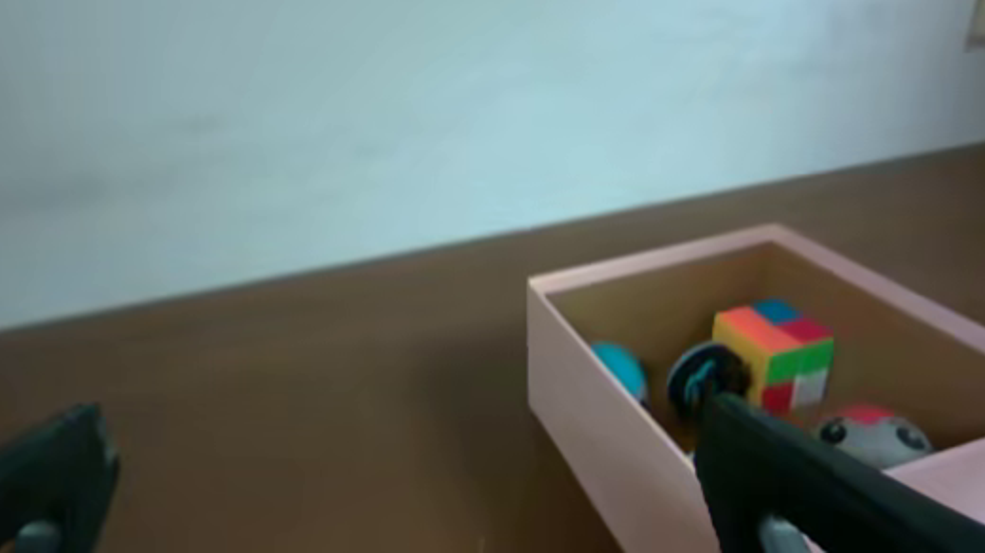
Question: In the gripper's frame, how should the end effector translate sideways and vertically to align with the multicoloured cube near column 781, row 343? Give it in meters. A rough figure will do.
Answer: Right 0.24 m, down 0.17 m

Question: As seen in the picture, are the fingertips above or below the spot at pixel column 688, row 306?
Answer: Below

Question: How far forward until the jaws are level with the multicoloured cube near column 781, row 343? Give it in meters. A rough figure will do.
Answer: 0.24 m

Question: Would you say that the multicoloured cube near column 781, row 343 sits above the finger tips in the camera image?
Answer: Yes

